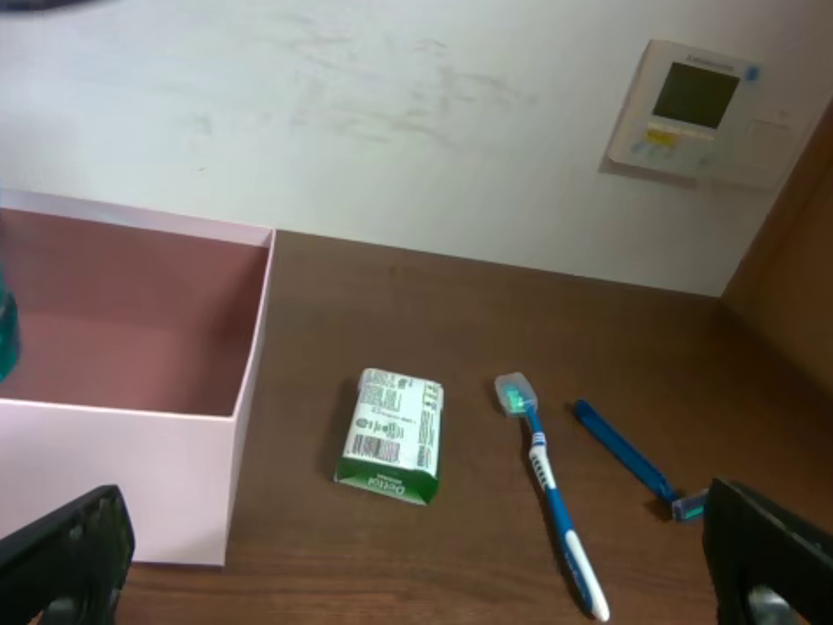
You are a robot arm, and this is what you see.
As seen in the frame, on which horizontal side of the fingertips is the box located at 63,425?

Left

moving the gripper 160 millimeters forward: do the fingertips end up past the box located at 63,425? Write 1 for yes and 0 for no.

1

